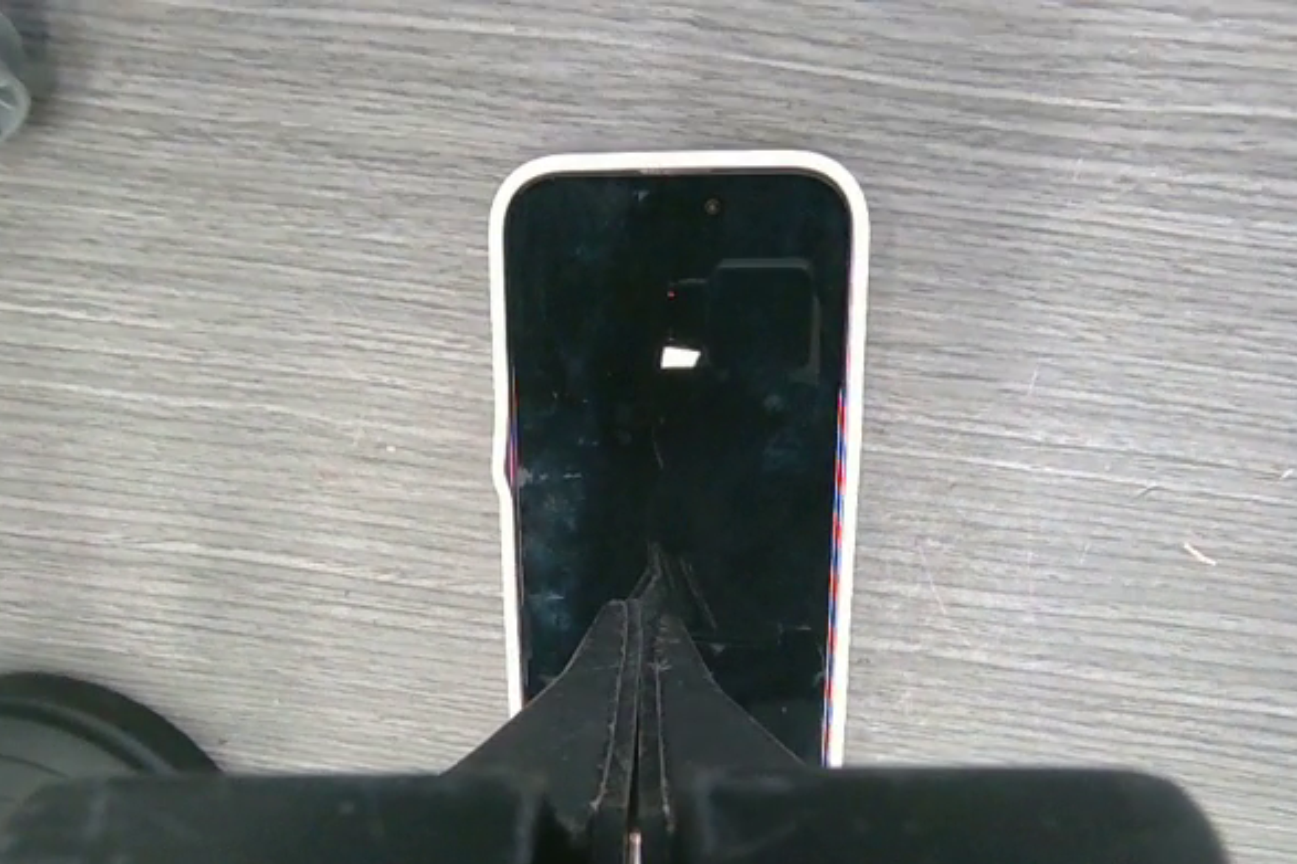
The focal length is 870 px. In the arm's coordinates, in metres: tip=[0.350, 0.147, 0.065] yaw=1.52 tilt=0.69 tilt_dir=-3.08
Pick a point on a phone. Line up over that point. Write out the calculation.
Phone: at (679, 297)
Going straight down, the gripper lands at: (659, 575)
Offset right in the picture ≈ 0.003 m
Offset up in the picture ≈ 0.058 m
Picture right, in the arm's axes = (cos(yaw), sin(yaw)) = (cos(1.52), sin(1.52)) = (0.051, 0.999)
Picture up, in the arm's axes = (-sin(yaw), cos(yaw)) = (-0.999, 0.051)
Move = offset right × picture right + offset up × picture up = 0.003 × (0.051, 0.999) + 0.058 × (-0.999, 0.051) = (-0.058, 0.006) m
Goal = tip + move = (0.350, 0.147) + (-0.058, 0.006) = (0.292, 0.153) m
Distance to move = √((-0.058)² + 0.006²) = 0.058 m
Lined up to begin with (within 0.02 m)? 0.058 ≥ 0.02, so no
